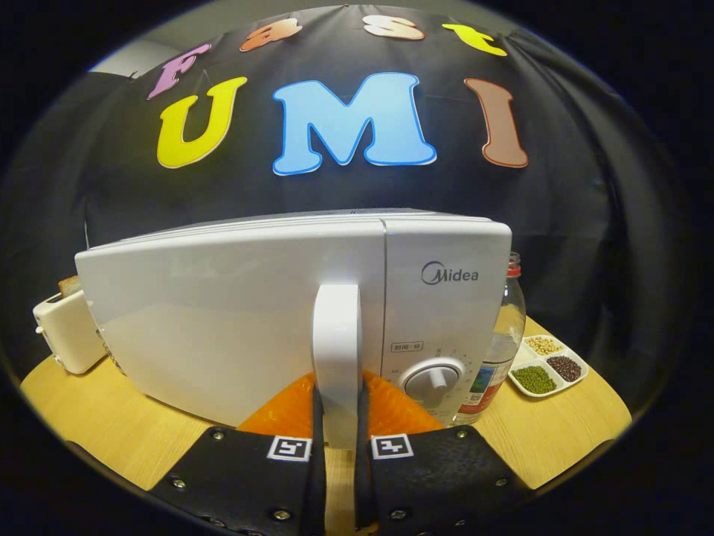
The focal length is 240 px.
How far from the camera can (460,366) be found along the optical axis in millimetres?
130

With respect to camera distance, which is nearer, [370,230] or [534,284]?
[370,230]

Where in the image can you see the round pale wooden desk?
[550,439]

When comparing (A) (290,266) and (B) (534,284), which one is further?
(B) (534,284)

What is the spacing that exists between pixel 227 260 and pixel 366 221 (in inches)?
2.84

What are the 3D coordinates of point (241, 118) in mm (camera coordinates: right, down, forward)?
(-271, -424, 435)

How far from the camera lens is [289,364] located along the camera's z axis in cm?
13.0

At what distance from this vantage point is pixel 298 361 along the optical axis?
12.9 cm

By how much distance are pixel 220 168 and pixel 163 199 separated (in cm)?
21.0

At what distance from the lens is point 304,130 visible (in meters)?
0.438

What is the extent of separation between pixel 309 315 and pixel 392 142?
0.455m

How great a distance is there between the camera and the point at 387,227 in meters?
0.107

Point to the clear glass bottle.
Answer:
[504,335]

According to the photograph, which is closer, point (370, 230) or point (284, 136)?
point (370, 230)

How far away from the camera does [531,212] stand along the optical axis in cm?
43.7

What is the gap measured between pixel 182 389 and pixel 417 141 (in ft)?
1.899

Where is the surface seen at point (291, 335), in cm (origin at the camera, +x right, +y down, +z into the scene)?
(-3.5, 4.2, 12.3)

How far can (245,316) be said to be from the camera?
0.120 metres

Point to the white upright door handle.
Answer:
[337, 350]

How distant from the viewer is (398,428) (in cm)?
7.7
